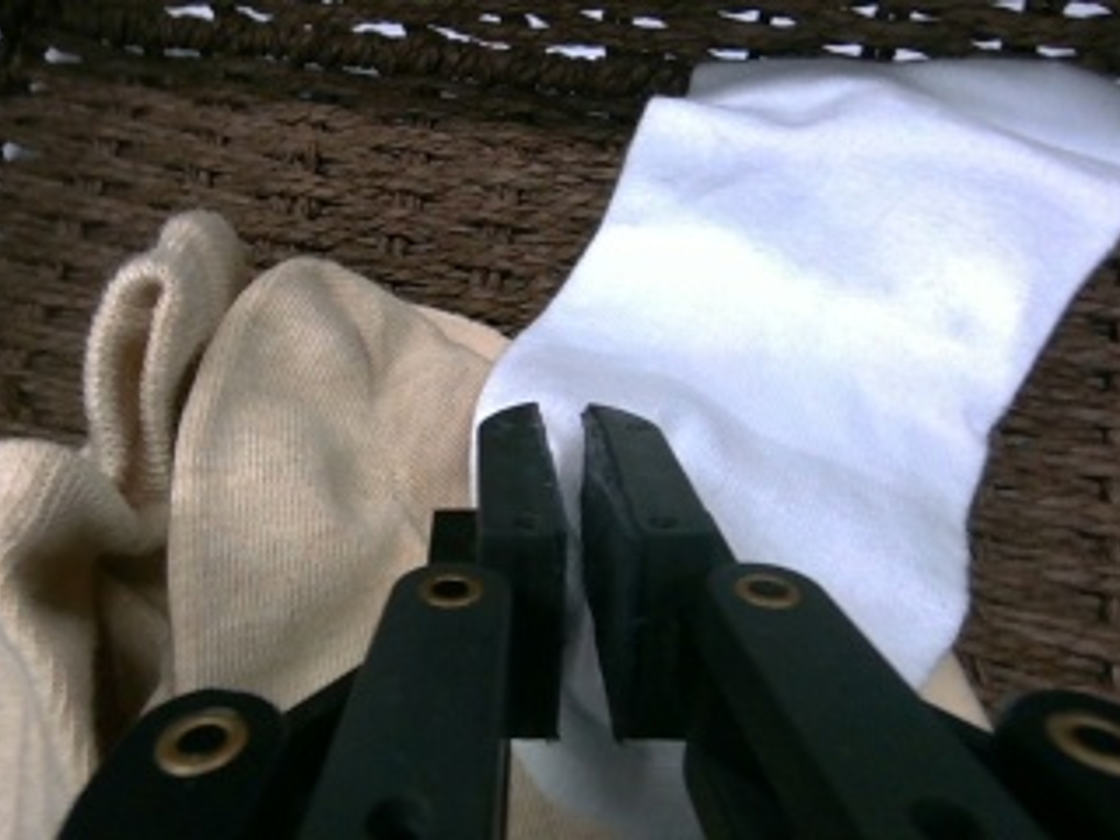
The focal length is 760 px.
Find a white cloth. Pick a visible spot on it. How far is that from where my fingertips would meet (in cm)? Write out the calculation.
Where the fingertips would meet: at (555, 463), depth ≈ 11.2 cm
White cloth: at (869, 215), depth ≈ 12.4 cm
Ahead = object depth - fingertip depth = 12.4 - 11.2 = 1.2 cm
Right of the fingertips ≈ 5.2 cm
Down from the fingertips ≈ -4.0 cm
Straight-line distance = √(ahead² + right² + down²) = √(1.2² + 5.2² + (-4.0)²) = 6.7 cm
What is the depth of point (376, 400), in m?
0.130
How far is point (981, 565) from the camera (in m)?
0.139
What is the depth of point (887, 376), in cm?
11.6
